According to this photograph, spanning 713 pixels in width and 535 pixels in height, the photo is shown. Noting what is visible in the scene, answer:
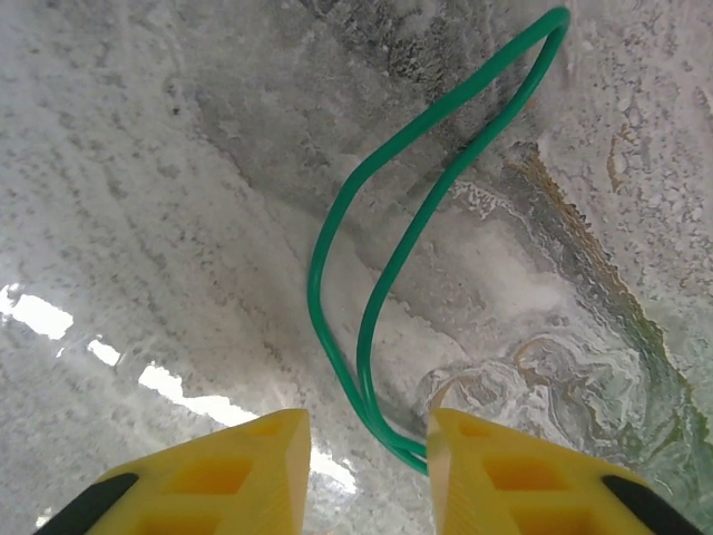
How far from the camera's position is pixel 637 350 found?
0.433 ft

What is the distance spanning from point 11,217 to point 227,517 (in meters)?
0.070

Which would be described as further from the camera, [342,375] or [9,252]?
[342,375]

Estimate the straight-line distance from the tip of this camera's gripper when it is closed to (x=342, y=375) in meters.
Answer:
0.019

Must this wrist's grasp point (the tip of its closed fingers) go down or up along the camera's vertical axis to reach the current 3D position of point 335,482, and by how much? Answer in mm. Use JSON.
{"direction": "down", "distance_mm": 24}

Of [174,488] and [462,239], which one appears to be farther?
[462,239]

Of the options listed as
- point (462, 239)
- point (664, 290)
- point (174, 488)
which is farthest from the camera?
point (664, 290)

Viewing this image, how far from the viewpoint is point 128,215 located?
0.286 feet

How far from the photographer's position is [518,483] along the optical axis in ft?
0.238

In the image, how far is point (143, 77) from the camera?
80 mm

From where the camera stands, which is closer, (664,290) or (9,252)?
(9,252)

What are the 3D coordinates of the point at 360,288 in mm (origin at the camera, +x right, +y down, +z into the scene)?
(0, 5, 104)

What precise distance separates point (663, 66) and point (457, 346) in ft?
0.280

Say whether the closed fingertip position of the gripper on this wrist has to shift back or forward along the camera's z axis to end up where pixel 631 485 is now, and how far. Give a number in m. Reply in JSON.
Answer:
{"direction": "back", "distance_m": 0.032}

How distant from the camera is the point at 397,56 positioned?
0.296 feet

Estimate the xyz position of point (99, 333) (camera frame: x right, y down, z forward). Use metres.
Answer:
(-0.056, 0.014, 0.093)

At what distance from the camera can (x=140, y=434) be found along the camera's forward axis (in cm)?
10.2

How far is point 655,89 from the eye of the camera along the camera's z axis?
0.106 m

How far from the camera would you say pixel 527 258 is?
0.369ft

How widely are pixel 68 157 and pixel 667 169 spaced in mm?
140

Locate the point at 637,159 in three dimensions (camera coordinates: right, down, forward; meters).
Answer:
(0.071, -0.028, 0.111)

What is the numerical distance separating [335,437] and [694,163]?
120 millimetres

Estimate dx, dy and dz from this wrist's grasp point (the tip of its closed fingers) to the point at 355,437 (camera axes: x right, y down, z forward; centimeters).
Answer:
(-0.3, 1.0, 2.4)

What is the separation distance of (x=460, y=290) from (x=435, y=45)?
0.186 ft

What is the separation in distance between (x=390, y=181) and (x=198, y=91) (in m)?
0.043

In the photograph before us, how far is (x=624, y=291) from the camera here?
0.123m

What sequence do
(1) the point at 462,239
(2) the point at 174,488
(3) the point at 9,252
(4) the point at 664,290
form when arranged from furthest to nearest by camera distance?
(4) the point at 664,290 → (1) the point at 462,239 → (3) the point at 9,252 → (2) the point at 174,488
